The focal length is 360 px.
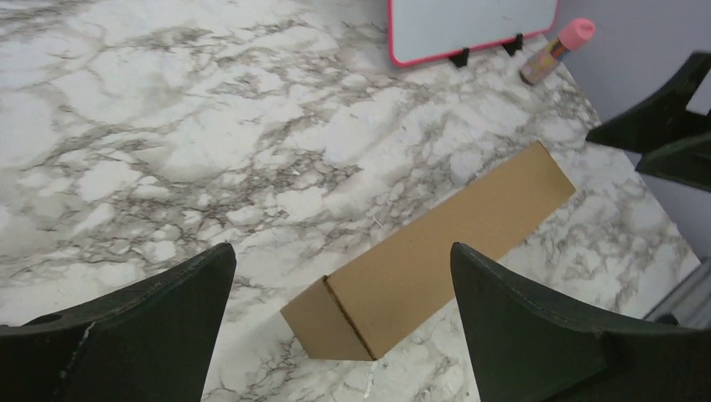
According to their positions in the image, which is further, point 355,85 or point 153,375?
point 355,85

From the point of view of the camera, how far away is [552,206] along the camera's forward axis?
32.2 cm

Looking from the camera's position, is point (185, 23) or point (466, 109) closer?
point (185, 23)

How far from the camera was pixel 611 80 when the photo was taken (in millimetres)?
720

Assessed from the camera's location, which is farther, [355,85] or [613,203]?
[613,203]

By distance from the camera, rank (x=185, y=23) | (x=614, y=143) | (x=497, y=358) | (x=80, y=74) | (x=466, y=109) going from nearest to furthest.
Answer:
(x=497, y=358) < (x=614, y=143) < (x=80, y=74) < (x=185, y=23) < (x=466, y=109)

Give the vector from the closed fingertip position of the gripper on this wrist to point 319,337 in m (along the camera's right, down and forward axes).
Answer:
(-0.026, 0.094, 0.158)

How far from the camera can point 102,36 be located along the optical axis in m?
0.435

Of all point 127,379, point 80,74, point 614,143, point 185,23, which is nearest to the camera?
point 127,379

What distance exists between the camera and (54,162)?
0.367m

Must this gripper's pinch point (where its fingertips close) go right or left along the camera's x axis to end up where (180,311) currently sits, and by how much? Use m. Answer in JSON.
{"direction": "left", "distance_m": 0.043}

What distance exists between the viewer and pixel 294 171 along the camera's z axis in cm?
45.5

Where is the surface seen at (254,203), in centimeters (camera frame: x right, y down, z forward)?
(-12.1, -0.2, 42.3)

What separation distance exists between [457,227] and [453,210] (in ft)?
0.045

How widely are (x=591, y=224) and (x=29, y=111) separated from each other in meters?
0.778

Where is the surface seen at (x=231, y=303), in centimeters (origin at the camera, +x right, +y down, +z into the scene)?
(-13.2, 10.2, 37.5)

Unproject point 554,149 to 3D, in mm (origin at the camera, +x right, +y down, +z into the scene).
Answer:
(348, -99, 643)

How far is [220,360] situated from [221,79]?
0.338 metres

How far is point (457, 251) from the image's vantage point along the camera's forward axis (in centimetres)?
14.1

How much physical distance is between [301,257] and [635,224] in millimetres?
602

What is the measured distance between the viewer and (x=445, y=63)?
627 millimetres

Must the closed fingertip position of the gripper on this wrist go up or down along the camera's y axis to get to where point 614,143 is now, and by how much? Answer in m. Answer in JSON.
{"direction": "up", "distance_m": 0.080}

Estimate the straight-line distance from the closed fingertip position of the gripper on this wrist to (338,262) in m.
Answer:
0.286

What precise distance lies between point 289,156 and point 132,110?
0.185 metres

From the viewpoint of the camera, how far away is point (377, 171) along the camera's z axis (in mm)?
497

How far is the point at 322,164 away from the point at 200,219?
162 mm

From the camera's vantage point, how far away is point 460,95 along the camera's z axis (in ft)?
2.001
